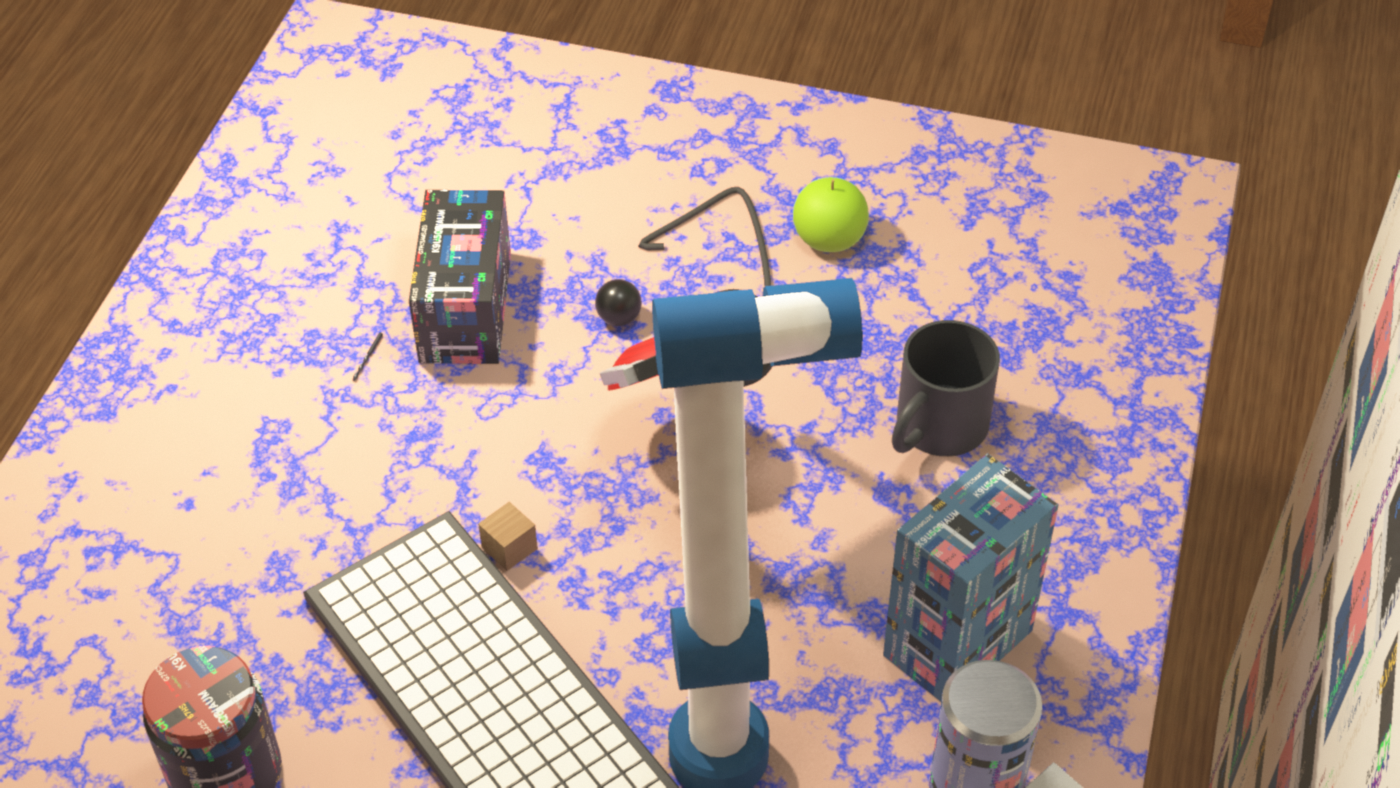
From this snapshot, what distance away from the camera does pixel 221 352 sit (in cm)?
174.0

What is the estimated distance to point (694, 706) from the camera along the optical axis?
141.1cm

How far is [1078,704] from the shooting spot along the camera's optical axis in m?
1.511

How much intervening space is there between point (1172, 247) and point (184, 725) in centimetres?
94.2

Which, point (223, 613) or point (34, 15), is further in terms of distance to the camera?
point (34, 15)

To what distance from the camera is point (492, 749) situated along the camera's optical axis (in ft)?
4.821

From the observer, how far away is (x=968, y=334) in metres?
1.654

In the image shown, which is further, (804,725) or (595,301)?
(595,301)

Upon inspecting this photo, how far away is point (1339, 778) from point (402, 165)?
963mm

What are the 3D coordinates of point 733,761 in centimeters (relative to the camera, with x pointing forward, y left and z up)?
(144.2, -2.3, -25.6)

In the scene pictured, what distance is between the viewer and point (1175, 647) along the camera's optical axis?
2.532 meters

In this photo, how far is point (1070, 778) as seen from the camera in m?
1.416

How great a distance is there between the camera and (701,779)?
144.2 cm

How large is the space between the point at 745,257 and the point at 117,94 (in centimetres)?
171.7

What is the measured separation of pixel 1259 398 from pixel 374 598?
1.597 m

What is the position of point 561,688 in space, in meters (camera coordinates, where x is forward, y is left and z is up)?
(1.502, 0.100, -0.214)

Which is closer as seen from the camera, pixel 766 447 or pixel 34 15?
pixel 766 447
